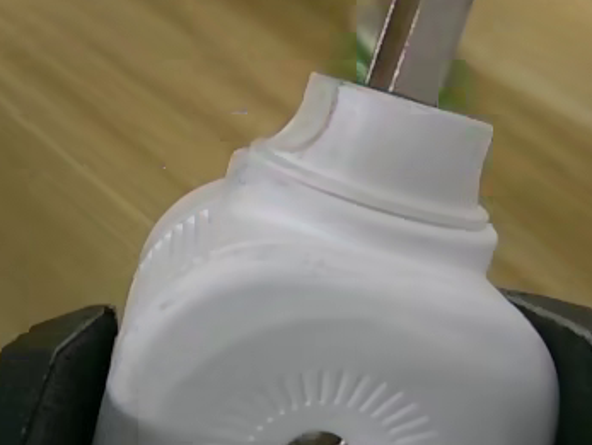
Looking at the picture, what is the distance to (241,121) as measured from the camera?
0.284 meters

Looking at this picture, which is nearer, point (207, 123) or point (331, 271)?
point (331, 271)

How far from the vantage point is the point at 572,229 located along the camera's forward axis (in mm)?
261

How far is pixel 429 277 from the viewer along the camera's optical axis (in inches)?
3.05

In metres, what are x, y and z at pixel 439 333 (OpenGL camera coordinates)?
(0.016, -0.012, -0.076)

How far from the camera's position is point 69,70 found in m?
0.301

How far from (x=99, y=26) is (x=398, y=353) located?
277 millimetres

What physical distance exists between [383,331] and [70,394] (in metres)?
0.037

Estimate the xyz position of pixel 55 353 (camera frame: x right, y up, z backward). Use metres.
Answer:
(-0.028, -0.015, -0.075)

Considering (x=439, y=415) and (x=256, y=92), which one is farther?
(x=256, y=92)

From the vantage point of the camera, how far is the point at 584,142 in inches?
10.67

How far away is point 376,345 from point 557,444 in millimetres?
30

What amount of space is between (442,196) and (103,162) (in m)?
0.228

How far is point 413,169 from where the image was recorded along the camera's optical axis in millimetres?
79

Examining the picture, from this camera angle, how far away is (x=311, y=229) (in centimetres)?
7.7

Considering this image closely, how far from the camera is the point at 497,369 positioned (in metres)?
0.078

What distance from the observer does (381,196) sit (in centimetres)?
7.9

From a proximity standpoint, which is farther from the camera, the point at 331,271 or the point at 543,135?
the point at 543,135

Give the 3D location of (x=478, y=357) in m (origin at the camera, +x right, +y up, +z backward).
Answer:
(0.021, -0.015, -0.077)
